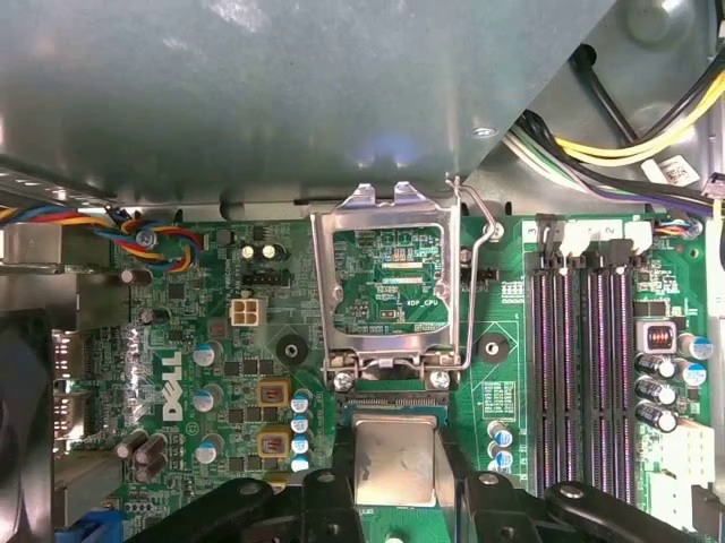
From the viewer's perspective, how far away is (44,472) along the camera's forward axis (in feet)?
0.39

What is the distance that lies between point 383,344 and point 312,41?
0.386 feet

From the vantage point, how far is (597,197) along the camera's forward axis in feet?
0.57

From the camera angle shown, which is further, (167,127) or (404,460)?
(404,460)

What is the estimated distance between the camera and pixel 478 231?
16.7cm

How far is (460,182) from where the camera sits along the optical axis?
0.483 ft

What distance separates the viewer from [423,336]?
0.538 feet

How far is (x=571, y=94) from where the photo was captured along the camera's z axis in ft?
0.58

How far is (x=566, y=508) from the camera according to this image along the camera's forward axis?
0.10 metres

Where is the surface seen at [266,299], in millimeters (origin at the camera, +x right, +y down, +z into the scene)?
(-36, 8, 168)

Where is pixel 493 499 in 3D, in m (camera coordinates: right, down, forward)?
(0.031, 0.053, 0.105)

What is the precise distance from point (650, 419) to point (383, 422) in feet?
0.31

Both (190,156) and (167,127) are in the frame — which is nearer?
(167,127)

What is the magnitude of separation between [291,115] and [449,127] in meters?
0.03

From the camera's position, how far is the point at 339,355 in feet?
0.54

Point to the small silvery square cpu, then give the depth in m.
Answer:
(395, 464), 0.158 m

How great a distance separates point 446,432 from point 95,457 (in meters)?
0.13

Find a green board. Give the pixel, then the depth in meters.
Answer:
[228,375], 0.168 meters

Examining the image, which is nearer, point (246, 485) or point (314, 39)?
point (314, 39)
